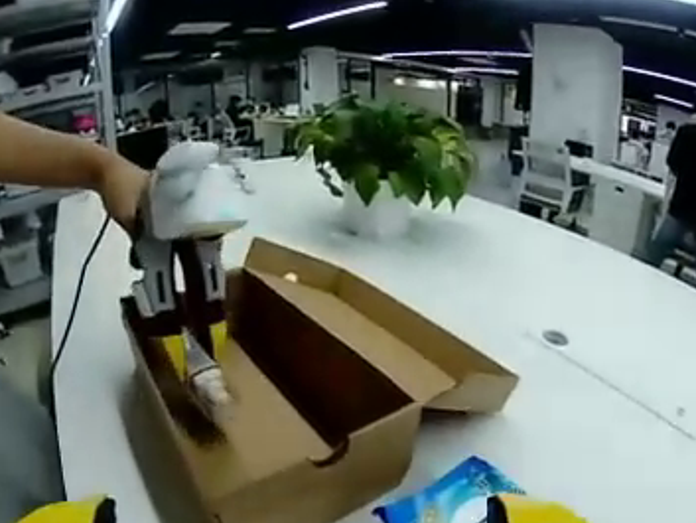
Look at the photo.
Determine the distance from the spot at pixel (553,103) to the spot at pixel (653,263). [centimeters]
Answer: Just about 330.8 centimeters.
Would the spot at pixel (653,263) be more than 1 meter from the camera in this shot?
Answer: yes
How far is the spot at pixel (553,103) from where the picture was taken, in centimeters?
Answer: It's about 486.1 centimeters away.
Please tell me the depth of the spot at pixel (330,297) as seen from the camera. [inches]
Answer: I'd estimate 22.3 inches.
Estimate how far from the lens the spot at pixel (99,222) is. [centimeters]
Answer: It's about 101.7 centimeters away.
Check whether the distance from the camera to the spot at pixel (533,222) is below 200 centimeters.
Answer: yes
